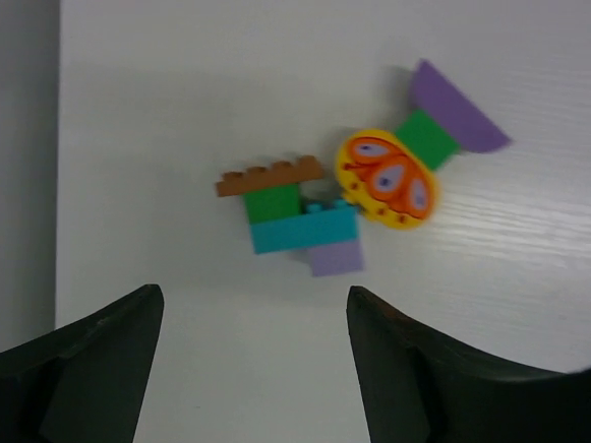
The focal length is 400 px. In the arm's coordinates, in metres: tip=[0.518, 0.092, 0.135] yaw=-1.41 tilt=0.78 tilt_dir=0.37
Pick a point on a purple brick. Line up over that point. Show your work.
Purple brick: pixel (339, 258)
Going straight down, the gripper lands at: (298, 250)
Error right in the image ≈ 0.028 m
Error up in the image ≈ 0.000 m
Image right, in the arm's axes = (cos(yaw), sin(yaw)) = (cos(-1.41), sin(-1.41)) = (0.160, -0.987)
Image up, in the arm's axes = (-sin(yaw), cos(yaw)) = (0.987, 0.160)
Move = error right * image right + error up * image up = 0.028 * (0.160, -0.987) + 0.000 * (0.987, 0.160) = (0.004, -0.028) m
Target = tip + move = (0.518, 0.092) + (0.004, -0.028) = (0.522, 0.064) m
Distance to move = sqrt(0.004^2 + (-0.028)^2) = 0.028 m
Lined up before moving (within 0.02 m)? 0.028 >= 0.02, so no
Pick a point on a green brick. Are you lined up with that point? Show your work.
Green brick: pixel (420, 132)
Going straight down, the gripper lands at: (298, 250)
Error right in the image ≈ 0.071 m
Error up in the image ≈ 0.070 m
Image right, in the arm's axes = (cos(yaw), sin(yaw)) = (cos(-1.41), sin(-1.41)) = (0.160, -0.987)
Image up, in the arm's axes = (-sin(yaw), cos(yaw)) = (0.987, 0.160)
Move = error right * image right + error up * image up = 0.071 * (0.160, -0.987) + 0.070 * (0.987, 0.160) = (0.080, -0.059) m
Target = tip + move = (0.518, 0.092) + (0.080, -0.059) = (0.598, 0.033) m
Distance to move = sqrt(0.080^2 + (-0.059)^2) = 0.099 m
Lined up (within 0.02 m)? 0.099 >= 0.02, so no
